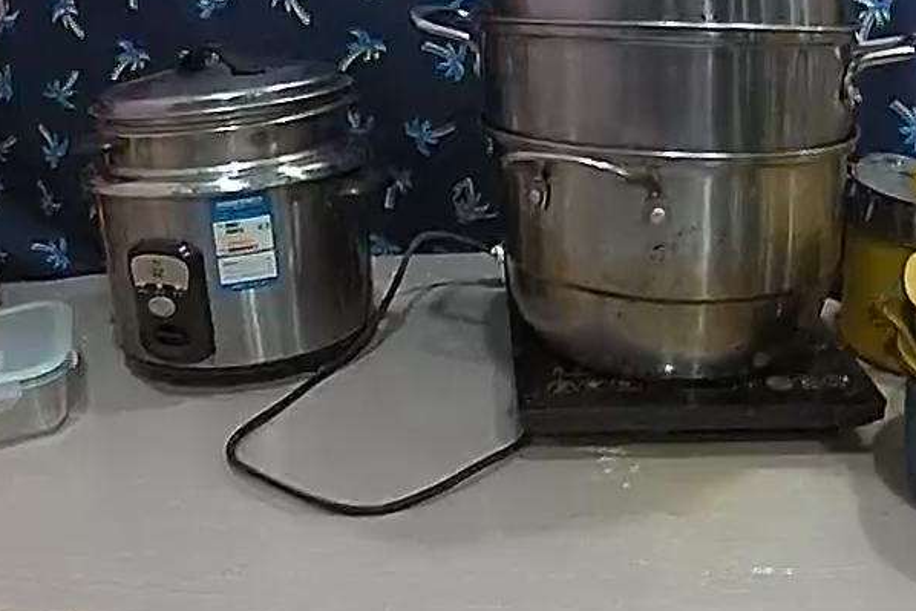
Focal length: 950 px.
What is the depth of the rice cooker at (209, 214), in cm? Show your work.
Real span ≈ 22.9 cm
Edge pixels: (100, 217), (365, 210)
Apparent span = √((365 − 100)² + (217 − 210)²) = 265 px
Distance from the camera = focal length × real span / apparent span = 950 × 22.9 / 265 = 82.1 cm
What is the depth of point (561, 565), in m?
0.565
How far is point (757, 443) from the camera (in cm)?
66.1
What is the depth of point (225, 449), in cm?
73.9
